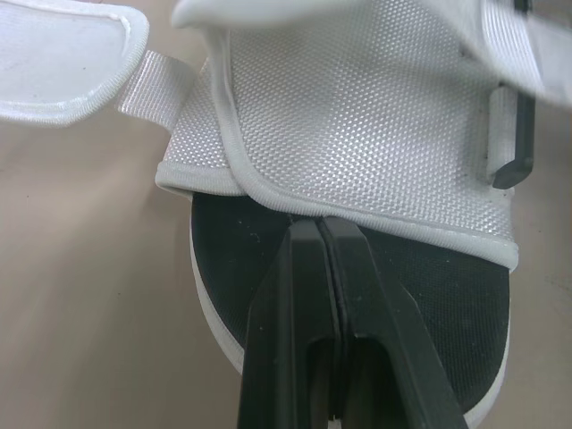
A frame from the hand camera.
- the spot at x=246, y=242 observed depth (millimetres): 99
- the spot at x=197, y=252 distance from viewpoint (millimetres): 100
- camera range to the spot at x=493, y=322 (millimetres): 95
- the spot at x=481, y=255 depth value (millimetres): 99
